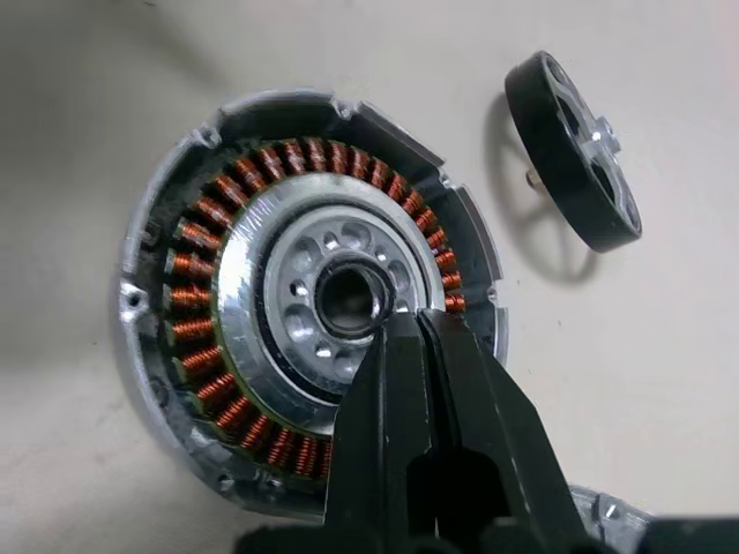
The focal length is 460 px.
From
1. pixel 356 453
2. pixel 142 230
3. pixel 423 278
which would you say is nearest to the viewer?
pixel 356 453

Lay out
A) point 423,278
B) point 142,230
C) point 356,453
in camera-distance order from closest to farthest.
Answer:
point 356,453 < point 142,230 < point 423,278

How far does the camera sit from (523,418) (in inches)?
2.59

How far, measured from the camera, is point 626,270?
0.220m

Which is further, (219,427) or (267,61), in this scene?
(267,61)

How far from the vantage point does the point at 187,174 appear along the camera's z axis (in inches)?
3.68

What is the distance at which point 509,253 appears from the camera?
174 millimetres

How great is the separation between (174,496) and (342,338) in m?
0.050

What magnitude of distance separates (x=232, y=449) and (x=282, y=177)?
0.184 ft

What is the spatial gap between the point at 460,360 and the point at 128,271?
64 mm

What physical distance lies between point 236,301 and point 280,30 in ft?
0.276

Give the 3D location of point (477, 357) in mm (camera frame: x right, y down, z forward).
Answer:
(18, 13, 74)

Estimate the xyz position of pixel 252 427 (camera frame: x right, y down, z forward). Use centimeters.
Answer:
(-2.2, 2.9, 8.8)

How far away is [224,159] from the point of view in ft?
0.315

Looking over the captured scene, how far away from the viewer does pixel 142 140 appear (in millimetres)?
102

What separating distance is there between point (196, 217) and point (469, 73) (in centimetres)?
13.5

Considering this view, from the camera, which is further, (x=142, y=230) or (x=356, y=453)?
(x=142, y=230)

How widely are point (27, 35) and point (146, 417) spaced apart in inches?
3.17

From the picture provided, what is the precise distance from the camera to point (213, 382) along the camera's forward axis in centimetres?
8.9

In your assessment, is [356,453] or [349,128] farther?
[349,128]

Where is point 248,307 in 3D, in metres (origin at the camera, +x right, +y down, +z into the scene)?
(-0.023, 0.006, 0.093)

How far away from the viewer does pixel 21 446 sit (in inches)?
3.25

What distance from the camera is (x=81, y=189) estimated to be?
3.67 inches
